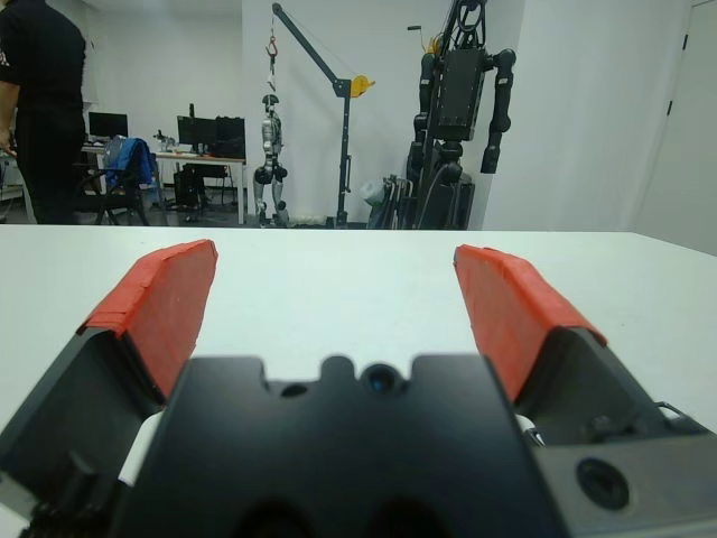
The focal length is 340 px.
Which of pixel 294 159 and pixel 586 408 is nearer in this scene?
pixel 586 408

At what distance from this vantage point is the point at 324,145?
9.575 feet

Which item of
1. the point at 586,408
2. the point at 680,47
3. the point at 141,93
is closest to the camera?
the point at 586,408

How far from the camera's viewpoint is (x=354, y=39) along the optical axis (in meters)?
2.666

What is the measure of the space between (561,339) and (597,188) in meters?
3.362

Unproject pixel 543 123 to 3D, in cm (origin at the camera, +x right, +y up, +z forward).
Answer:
(154.1, 117.6, 249.8)

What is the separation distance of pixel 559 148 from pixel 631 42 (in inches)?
32.95

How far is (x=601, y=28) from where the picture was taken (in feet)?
7.469

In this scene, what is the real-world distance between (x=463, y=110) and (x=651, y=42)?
1892 millimetres

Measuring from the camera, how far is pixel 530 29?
2.288 metres

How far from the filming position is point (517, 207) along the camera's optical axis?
2703 mm

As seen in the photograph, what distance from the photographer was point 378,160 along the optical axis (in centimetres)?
298.1

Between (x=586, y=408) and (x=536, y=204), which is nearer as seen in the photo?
(x=586, y=408)

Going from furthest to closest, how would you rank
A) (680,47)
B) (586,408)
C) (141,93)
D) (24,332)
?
(141,93), (680,47), (24,332), (586,408)

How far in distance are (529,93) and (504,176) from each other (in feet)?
1.916

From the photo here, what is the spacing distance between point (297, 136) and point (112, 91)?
233.8cm

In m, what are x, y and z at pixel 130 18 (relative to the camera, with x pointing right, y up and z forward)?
(-2.108, 2.689, 3.369)

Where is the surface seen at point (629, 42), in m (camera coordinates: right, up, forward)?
(2.079, 1.706, 2.302)

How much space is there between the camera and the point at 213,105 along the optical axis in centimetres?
364.1

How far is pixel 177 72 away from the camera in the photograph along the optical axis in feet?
11.599

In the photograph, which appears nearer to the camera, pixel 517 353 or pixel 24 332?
pixel 517 353

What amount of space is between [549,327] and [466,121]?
198.1 centimetres

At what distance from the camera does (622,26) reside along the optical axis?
2.266 m
